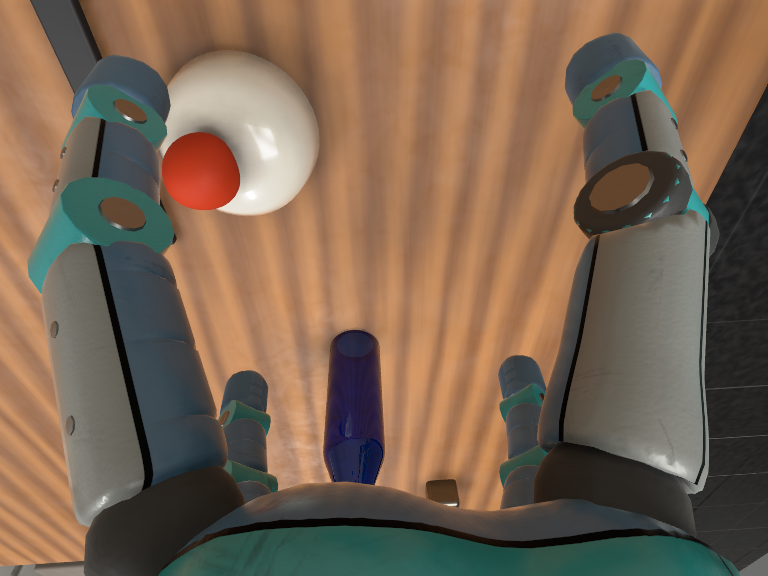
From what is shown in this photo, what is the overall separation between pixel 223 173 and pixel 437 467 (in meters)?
0.680

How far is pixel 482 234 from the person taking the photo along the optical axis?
455 millimetres

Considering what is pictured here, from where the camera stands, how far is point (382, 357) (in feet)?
1.888

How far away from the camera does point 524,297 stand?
1.698ft

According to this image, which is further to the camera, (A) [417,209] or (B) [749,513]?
(B) [749,513]

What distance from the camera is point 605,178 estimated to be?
6.3cm

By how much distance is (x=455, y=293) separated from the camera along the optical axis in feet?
1.665

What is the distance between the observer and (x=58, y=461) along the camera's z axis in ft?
2.305

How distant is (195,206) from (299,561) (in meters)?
0.312

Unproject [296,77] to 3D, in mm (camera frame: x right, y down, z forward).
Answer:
(-74, -177, 347)

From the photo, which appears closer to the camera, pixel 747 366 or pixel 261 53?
pixel 261 53

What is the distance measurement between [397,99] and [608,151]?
0.329m

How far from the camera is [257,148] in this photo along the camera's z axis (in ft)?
1.060

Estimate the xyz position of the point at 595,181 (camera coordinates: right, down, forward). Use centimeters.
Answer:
(3.3, -1.7, 6.5)

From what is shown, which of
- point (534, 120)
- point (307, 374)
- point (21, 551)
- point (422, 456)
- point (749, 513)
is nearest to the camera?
point (534, 120)

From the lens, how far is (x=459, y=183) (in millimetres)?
415

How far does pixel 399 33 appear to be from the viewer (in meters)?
0.330

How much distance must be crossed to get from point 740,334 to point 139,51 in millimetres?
2417

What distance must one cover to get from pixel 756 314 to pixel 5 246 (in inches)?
96.18

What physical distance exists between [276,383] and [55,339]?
1.893ft

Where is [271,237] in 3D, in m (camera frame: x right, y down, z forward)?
(-0.121, -0.054, 0.444)

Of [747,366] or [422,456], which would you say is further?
[747,366]

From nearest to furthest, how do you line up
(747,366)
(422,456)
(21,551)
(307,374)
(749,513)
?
(307,374) < (422,456) < (21,551) < (747,366) < (749,513)
